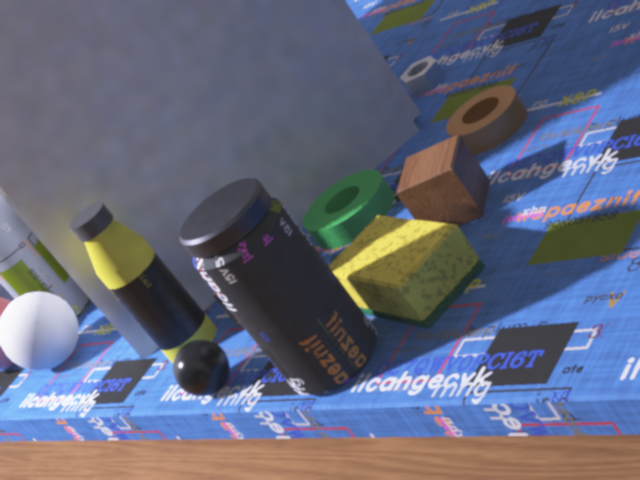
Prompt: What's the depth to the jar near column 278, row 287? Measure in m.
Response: 0.806 m.

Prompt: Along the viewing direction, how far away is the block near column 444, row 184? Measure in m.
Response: 0.901 m.

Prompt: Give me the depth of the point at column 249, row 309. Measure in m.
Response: 0.814 m.

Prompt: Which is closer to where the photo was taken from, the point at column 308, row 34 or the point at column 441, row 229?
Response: The point at column 441, row 229.

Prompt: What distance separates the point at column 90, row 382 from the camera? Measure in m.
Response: 1.077 m.

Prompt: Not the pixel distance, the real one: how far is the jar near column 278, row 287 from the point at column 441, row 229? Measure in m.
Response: 0.116 m.

